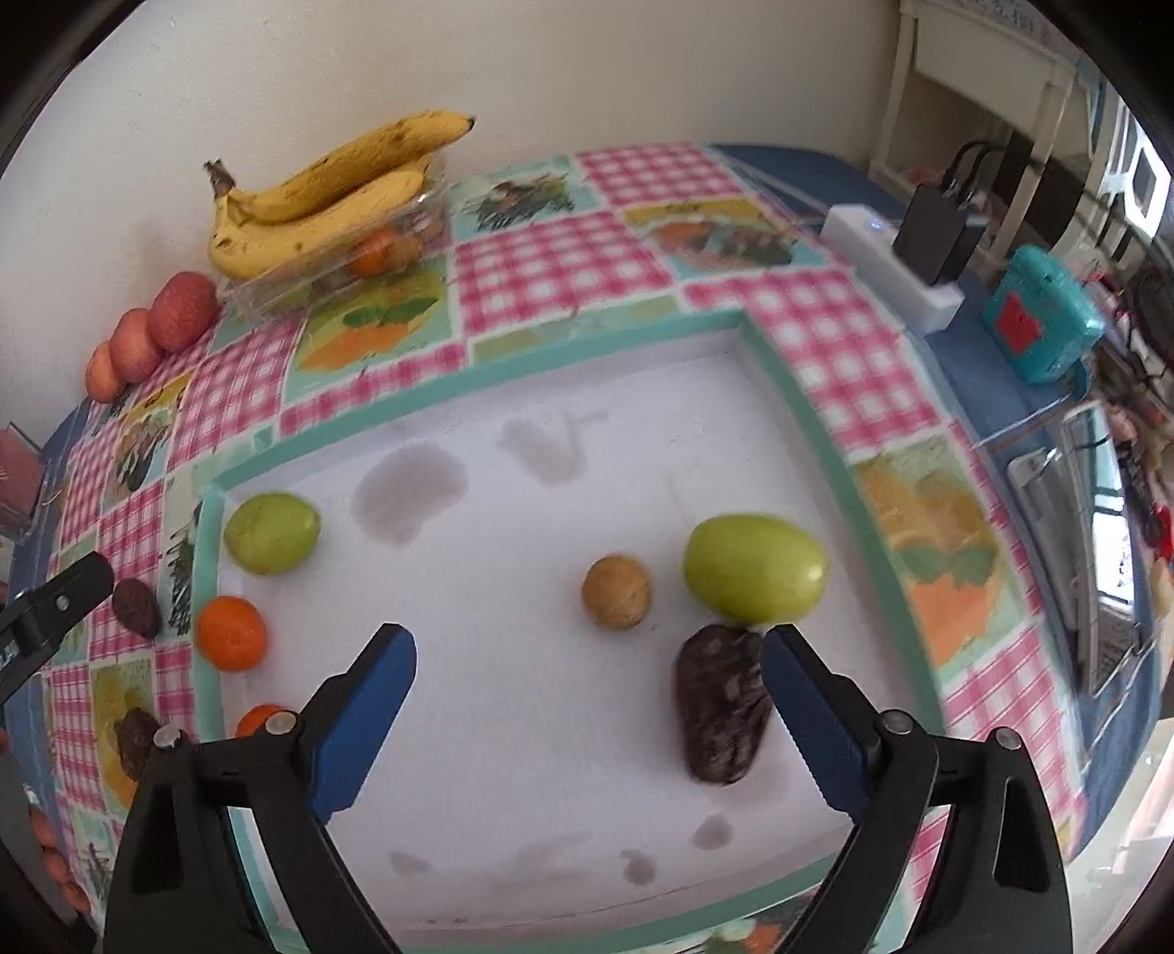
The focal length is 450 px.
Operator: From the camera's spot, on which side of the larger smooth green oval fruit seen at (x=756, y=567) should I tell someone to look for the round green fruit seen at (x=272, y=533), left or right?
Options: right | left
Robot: left
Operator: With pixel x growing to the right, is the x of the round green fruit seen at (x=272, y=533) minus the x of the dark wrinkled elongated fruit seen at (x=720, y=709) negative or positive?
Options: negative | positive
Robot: negative
